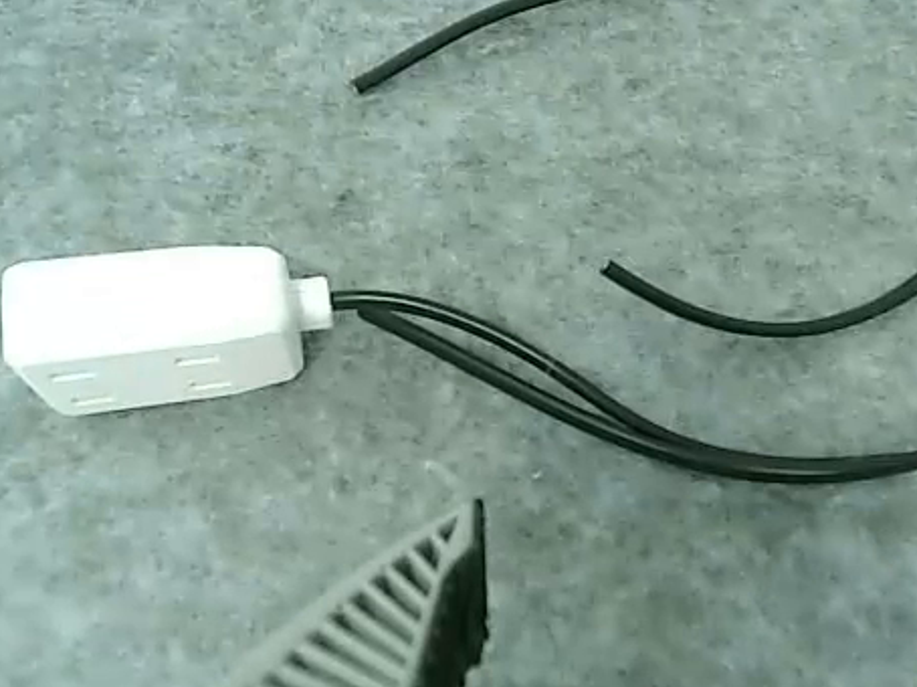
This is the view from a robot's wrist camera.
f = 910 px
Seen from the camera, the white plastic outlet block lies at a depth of 16.7 cm.
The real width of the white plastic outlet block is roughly 3.2 cm.
